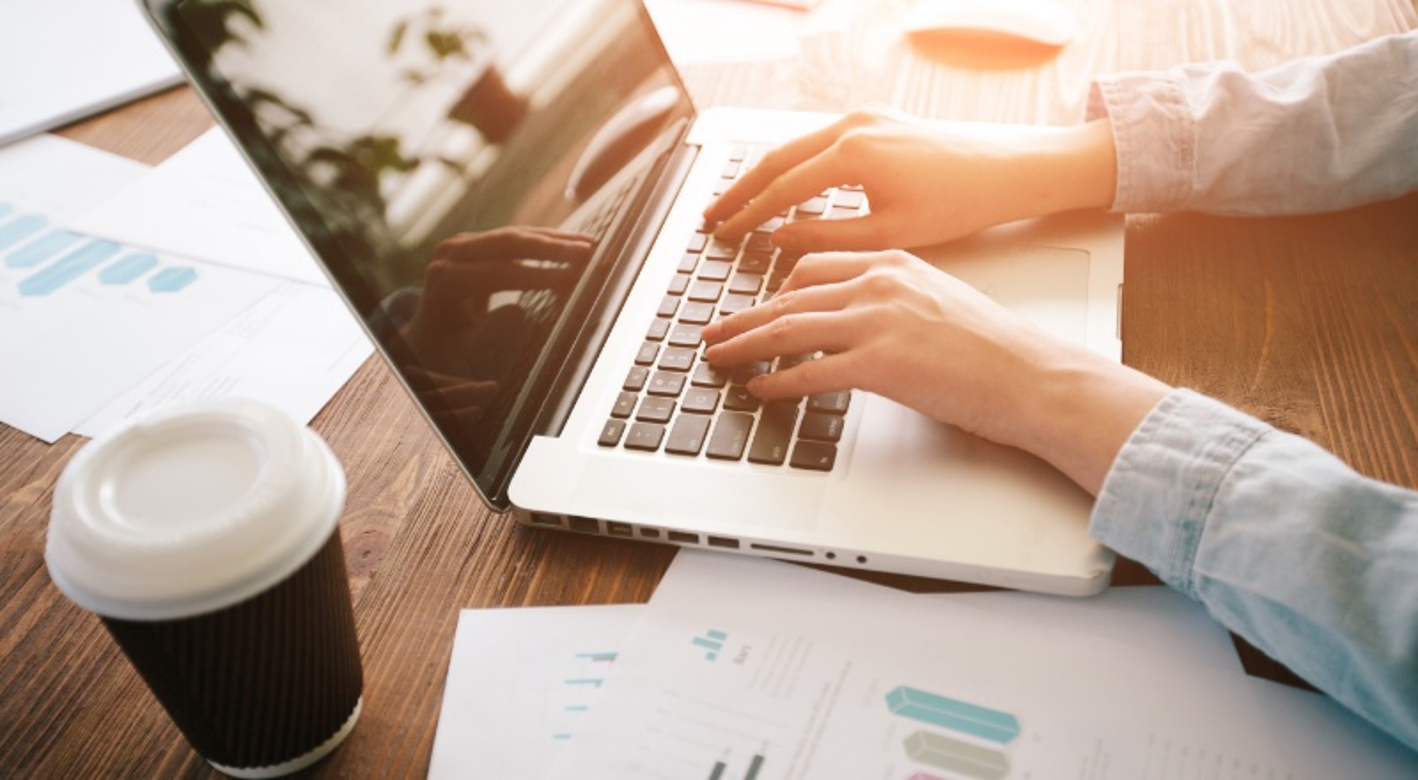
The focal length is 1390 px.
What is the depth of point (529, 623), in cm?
62.7
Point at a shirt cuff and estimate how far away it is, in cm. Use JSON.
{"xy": [1172, 483], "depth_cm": 58.9}
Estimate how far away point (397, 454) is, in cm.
72.9
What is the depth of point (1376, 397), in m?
0.68
